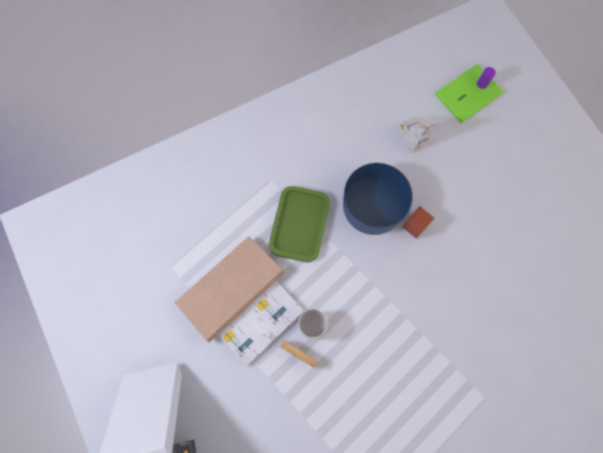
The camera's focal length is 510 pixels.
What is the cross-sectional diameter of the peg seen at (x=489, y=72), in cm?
2.4
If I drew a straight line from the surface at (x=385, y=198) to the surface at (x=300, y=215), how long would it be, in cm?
16.8
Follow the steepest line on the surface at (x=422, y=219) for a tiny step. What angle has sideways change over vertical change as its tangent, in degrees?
90
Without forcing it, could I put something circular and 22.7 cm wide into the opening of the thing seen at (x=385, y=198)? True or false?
False.
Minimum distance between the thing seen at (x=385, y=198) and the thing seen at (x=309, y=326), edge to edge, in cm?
16.8
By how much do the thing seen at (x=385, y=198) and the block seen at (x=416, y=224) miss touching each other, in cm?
0.6
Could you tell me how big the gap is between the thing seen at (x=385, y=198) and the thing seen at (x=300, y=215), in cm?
2.4
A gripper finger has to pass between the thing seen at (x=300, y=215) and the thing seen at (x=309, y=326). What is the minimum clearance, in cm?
9.1
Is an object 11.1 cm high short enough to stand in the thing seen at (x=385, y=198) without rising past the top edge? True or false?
False.
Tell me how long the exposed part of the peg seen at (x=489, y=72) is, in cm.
4.3
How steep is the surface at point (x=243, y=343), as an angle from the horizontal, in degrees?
0
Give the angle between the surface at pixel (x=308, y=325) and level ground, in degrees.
0
